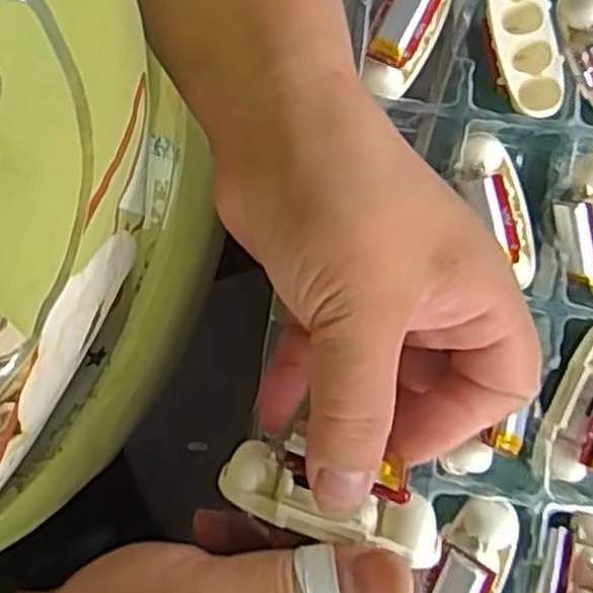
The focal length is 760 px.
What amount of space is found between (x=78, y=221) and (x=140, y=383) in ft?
0.749

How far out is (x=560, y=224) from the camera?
0.325 metres

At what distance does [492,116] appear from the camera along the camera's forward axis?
31.2 cm

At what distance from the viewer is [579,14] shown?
1.001 ft

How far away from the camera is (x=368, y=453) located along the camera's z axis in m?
0.226

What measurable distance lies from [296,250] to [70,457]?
8.42 inches

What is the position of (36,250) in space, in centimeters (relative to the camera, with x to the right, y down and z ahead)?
(-7.2, -1.3, 20.6)

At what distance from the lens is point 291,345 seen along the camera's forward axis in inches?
11.03

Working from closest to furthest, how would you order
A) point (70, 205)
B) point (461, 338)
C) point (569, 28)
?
point (70, 205), point (461, 338), point (569, 28)

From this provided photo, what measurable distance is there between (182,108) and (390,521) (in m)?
0.186

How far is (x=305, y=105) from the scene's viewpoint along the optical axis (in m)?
0.213

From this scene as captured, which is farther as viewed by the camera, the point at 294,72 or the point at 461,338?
the point at 461,338

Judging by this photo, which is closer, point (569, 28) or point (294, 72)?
point (294, 72)

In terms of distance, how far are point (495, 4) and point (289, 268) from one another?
0.172 m

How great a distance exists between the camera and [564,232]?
0.325 m

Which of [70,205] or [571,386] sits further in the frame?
[571,386]

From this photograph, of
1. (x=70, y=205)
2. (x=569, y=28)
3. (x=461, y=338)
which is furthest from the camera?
(x=569, y=28)

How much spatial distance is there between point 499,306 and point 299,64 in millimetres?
93

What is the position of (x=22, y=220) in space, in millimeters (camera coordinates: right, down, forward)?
(-73, -20, 198)

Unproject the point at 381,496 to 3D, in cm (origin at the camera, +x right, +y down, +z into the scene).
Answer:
(2.3, 5.5, 24.7)

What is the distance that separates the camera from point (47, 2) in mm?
177

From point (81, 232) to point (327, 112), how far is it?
0.079 metres

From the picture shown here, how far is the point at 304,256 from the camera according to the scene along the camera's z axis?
212 mm
